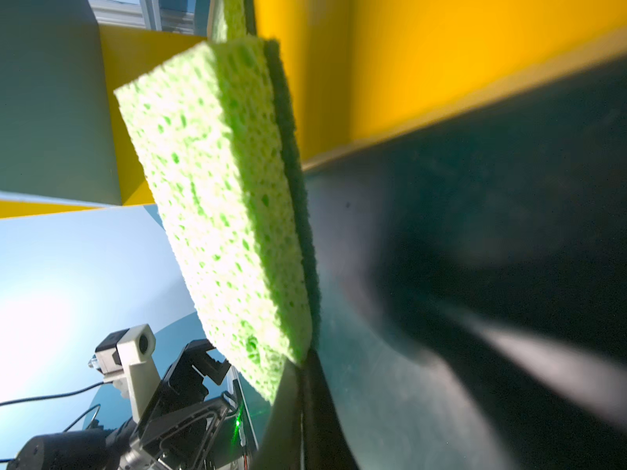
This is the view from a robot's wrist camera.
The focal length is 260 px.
Query: How far into the scene is the spot at pixel (218, 116), counting from the camera (cm)?
Result: 5.9 cm.
Query: How far into the scene is the spot at pixel (40, 322), counting from the camera (cm)?
Result: 58.9 cm.
Query: How far into the scene is the spot at pixel (435, 255), counting from the camera (cm)?
Result: 8.2 cm.
Query: How far into the scene is the spot at pixel (288, 356), counting from the camera (cm)?
Result: 8.6 cm.
Query: How far into the scene is the spot at pixel (102, 329), counting from the camera (cm)?
Result: 65.0 cm.
Query: How far into the scene is the spot at pixel (31, 423), counting from the camera (cm)?
Result: 63.3 cm.
Query: Any idea how far the spot at pixel (218, 116) is from the spot at pixel (123, 361) (cm)?
Result: 31.3 cm.
